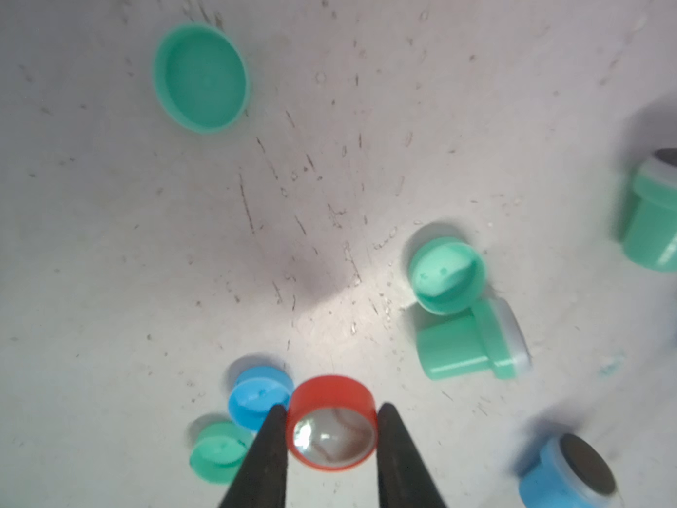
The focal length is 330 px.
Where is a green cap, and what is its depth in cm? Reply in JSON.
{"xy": [223, 441], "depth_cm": 14.3}
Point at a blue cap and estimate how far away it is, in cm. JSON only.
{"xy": [262, 389], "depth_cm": 13.5}
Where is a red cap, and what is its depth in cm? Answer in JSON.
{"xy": [331, 411], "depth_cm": 8.7}
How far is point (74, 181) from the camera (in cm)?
10.7
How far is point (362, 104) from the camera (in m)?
0.10
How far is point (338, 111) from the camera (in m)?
0.10
